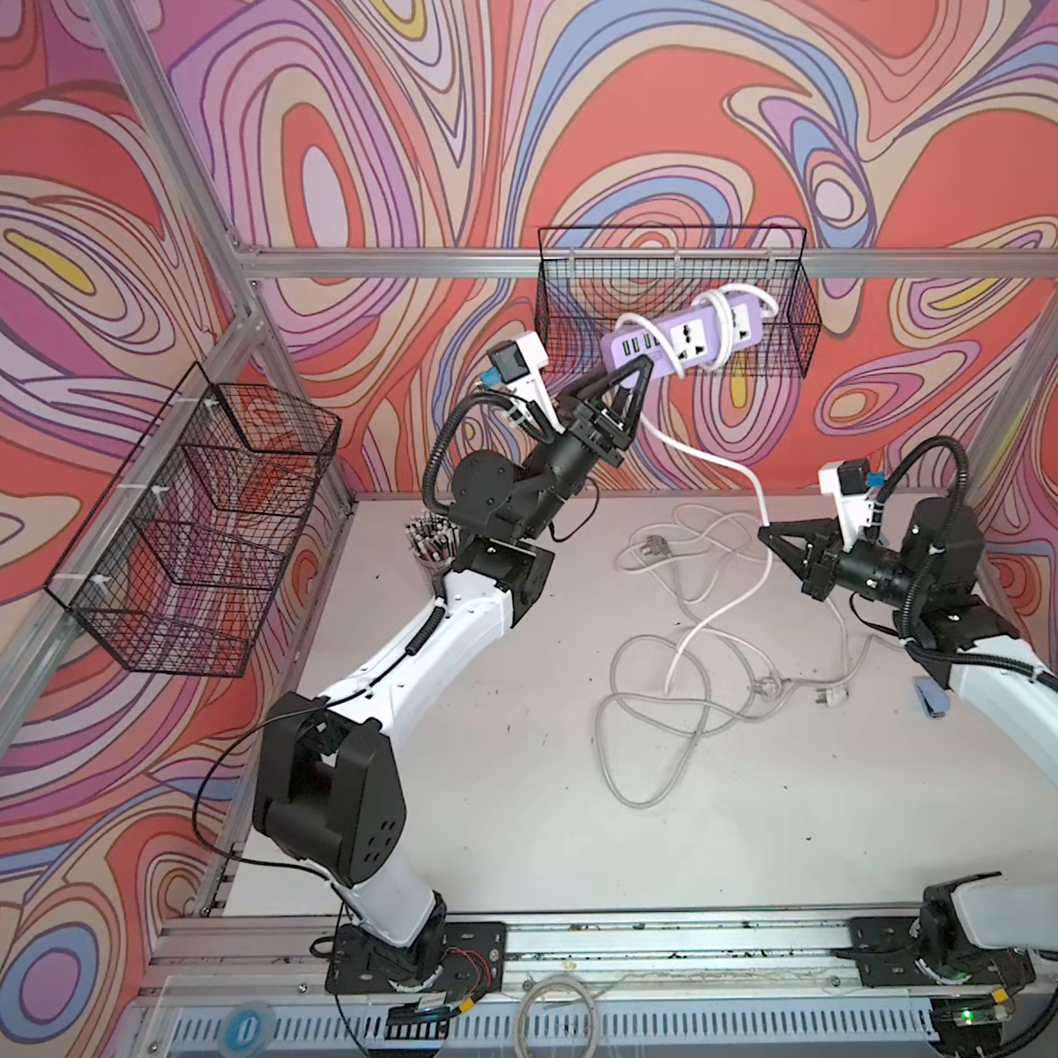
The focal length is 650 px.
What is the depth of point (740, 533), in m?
1.155
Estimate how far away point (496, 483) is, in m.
0.541
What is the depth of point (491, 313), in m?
0.990
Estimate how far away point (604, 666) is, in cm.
99.2
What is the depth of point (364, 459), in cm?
119.7
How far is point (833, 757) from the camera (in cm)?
90.4
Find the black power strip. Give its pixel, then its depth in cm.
(698, 651), 101.2 cm
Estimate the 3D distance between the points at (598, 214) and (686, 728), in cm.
72.7
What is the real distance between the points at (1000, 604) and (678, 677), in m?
0.588
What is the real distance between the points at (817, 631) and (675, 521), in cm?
31.1
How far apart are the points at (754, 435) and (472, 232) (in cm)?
57.5
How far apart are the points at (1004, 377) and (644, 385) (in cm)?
77.9
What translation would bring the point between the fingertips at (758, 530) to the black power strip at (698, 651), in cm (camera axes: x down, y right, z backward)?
18.0, -4.2, -25.3
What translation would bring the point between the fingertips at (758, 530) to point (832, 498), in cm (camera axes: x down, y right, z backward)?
-2.9, 6.0, 8.6
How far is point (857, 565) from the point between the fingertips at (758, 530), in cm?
12.3
